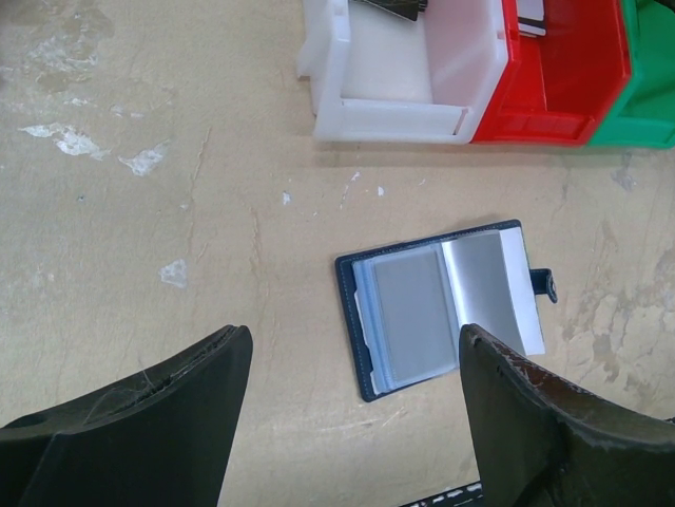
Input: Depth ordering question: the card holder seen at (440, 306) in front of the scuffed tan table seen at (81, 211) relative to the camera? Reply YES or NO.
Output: NO
